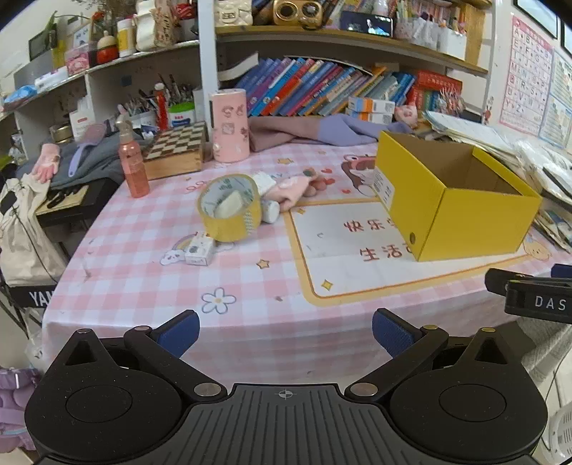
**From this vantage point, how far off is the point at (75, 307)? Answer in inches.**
Around 10.6 inches.

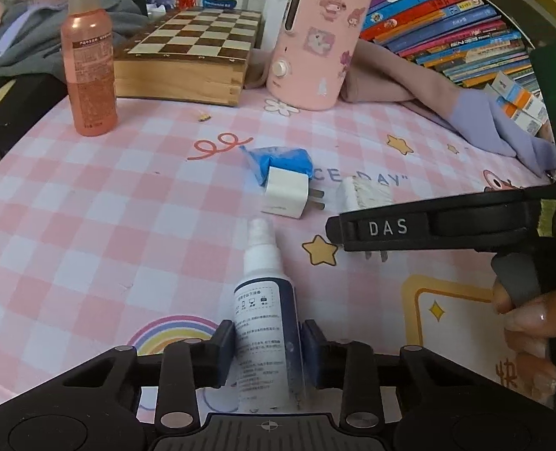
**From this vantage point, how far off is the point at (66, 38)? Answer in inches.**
Around 6.8 inches.

